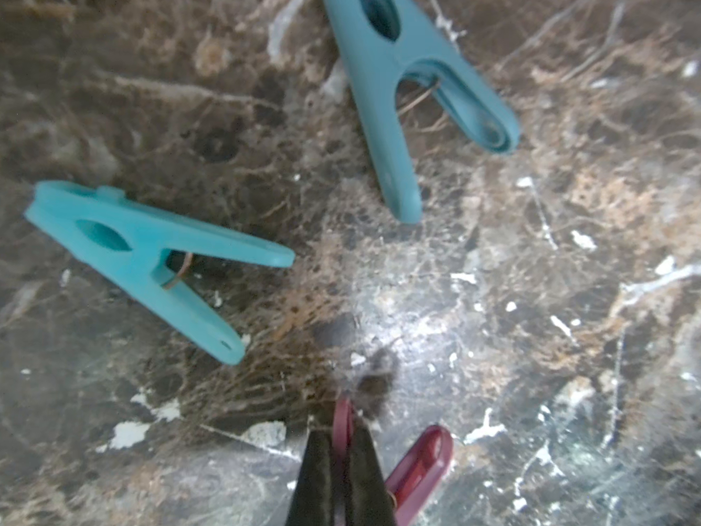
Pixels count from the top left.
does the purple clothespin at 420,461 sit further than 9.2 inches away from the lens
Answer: Nope.
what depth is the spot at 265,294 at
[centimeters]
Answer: Roughly 9.7 centimeters.
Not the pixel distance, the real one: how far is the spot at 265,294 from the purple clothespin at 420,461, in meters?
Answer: Roughly 0.058 meters.
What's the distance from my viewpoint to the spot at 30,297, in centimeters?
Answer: Roughly 8.4 centimeters.
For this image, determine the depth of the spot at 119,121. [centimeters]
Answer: Roughly 8.0 centimeters.
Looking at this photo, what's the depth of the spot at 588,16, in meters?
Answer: Roughly 0.099 meters.
